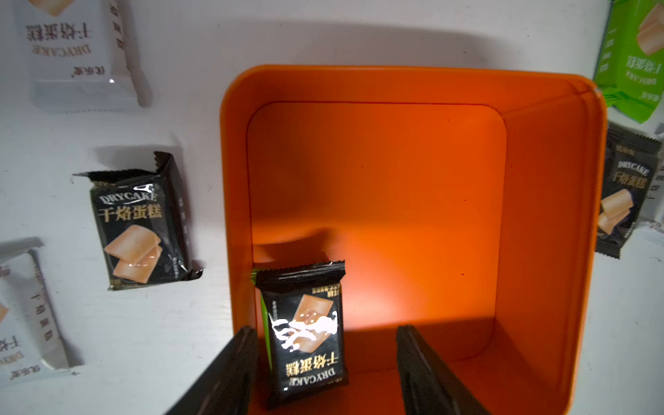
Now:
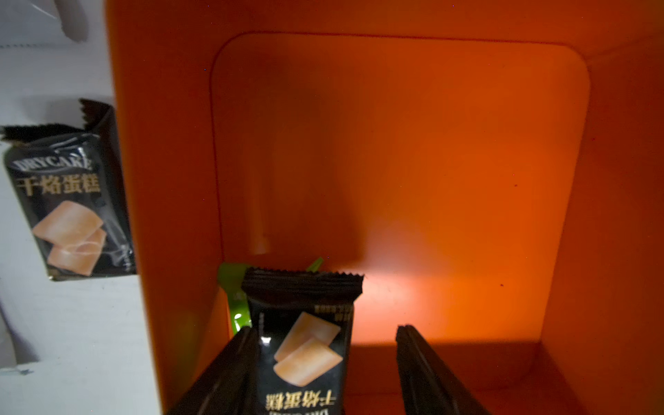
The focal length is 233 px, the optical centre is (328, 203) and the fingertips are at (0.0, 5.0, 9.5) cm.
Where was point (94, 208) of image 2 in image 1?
[155, 229]
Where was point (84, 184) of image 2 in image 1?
[149, 212]
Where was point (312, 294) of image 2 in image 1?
[308, 279]
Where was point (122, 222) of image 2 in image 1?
[173, 240]
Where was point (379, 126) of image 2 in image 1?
[366, 163]
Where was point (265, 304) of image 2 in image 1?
[275, 293]
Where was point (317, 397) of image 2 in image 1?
[324, 359]
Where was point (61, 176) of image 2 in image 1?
[132, 206]
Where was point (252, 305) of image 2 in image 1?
[267, 296]
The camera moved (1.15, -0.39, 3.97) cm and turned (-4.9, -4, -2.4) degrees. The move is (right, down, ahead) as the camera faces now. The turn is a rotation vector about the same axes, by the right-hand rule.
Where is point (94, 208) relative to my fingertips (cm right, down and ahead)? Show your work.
Match in image 1: (155, 229)
Lens distortion: small
Corrected for the turn = (155, 229) rotated by (4.9, 4, 2.4) degrees = (179, 202)
Parallax in x = 179 − 94 = 85 px
Pixels from centre = 179 − 328 = -149 px
Depth = (focal length × move right − pixels from centre × move ahead) ÷ parallax = (233 × 1.15 − (-149) × 3.97) ÷ 85 = (267.95 − (-591.53)) ÷ 85 = 859.48 ÷ 85 = 10.1 cm
Right of the camera = (x − centre x) × depth ÷ focal length = (94 − 328) × 10.1 ÷ 233 = -10.1 cm
Down from the camera = (y − centre y) × depth ÷ focal length = (208 − 203) × 10.1 ÷ 233 = 0.2 cm
From the fingertips = (right, down, depth) − fingertips = (-10.1, 0.2, 10.1) − (0.0, 5.0, 9.5) = (-10.1, -4.8, 0.6) cm
If I closed now, would that point be between the fingertips? no
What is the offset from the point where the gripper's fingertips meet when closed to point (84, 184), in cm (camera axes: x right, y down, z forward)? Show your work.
Match in image 1: (149, 212)
Lens distortion: small
Corrected for the turn = (149, 212) rotated by (4.9, 4, 2.4) degrees = (174, 185)
Parallax in x = 174 − 84 = 90 px
Pixels from centre = 174 − 328 = -154 px
Depth = (focal length × move right − pixels from centre × move ahead) ÷ parallax = (233 × 1.15 − (-154) × 3.97) ÷ 90 = (267.95 − (-611.38)) ÷ 90 = 879.33 ÷ 90 = 9.8 cm
Right of the camera = (x − centre x) × depth ÷ focal length = (84 − 328) × 9.8 ÷ 233 = -10.3 cm
Down from the camera = (y − centre y) × depth ÷ focal length = (184 − 203) × 9.8 ÷ 233 = -0.8 cm
From the fingertips = (right, down, depth) − fingertips = (-10.3, -0.8, 9.8) − (0.0, 5.0, 9.5) = (-10.3, -5.8, 0.3) cm
If I closed now, would that point be between the fingertips? no
